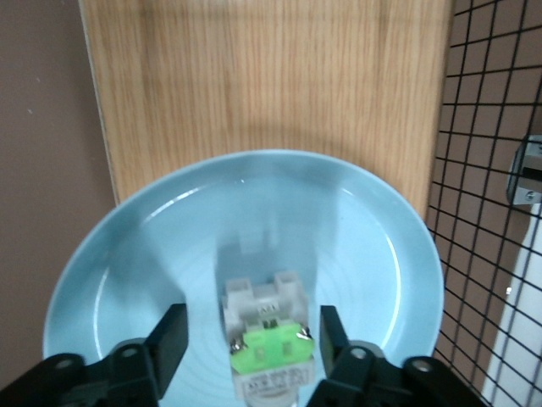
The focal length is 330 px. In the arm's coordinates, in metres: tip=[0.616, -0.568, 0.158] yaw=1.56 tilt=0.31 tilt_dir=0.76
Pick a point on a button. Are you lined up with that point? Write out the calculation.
Button: pixel (266, 340)
Where the gripper would land: (253, 331)
Offset right in the picture ≈ 0.003 m
Offset up in the picture ≈ 0.009 m, after correcting for the viewing angle (in raw pixels, the point is below the landing spot)
Picture right, in the arm's axes = (cos(yaw), sin(yaw)) = (cos(1.56), sin(1.56)) = (0.011, 1.000)
Picture up, in the arm's axes = (-sin(yaw), cos(yaw)) = (-1.000, 0.011)
Move = offset right * picture right + offset up * picture up = 0.003 * (0.011, 1.000) + 0.009 * (-1.000, 0.011) = (-0.009, 0.003) m
Target = tip + move = (0.616, -0.568) + (-0.009, 0.003) = (0.607, -0.565) m
Length of the move = sqrt((-0.009)^2 + 0.003^2) = 0.009 m
Lined up (within 0.02 m)? 0.009 < 0.02, so yes
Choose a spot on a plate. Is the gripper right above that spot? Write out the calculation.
Plate: pixel (381, 254)
Where the gripper would land: (253, 331)
Offset right in the picture ≈ 0.068 m
Offset up in the picture ≈ 0.034 m
Picture right, in the arm's axes = (cos(yaw), sin(yaw)) = (cos(1.56), sin(1.56)) = (0.011, 1.000)
Picture up, in the arm's axes = (-sin(yaw), cos(yaw)) = (-1.000, 0.011)
Move = offset right * picture right + offset up * picture up = 0.068 * (0.011, 1.000) + 0.034 * (-1.000, 0.011) = (-0.033, 0.068) m
Target = tip + move = (0.616, -0.568) + (-0.033, 0.068) = (0.583, -0.500) m
Length of the move = sqrt((-0.033)^2 + 0.068^2) = 0.076 m
Lined up (within 0.02 m)? 0.076 >= 0.02, so no
